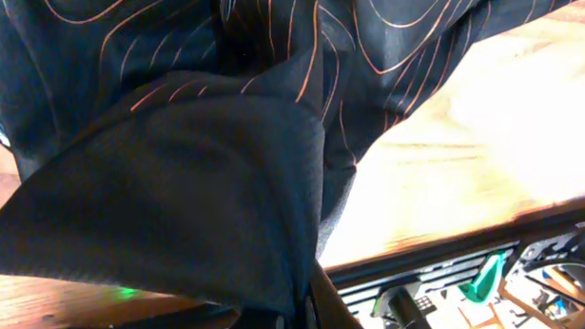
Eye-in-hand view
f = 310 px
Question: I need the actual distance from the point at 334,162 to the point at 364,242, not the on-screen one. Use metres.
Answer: 0.112 m

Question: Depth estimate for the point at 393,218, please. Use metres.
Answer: 0.272 m

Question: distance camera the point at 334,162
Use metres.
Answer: 0.204 m

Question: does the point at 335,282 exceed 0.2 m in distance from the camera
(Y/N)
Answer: Y

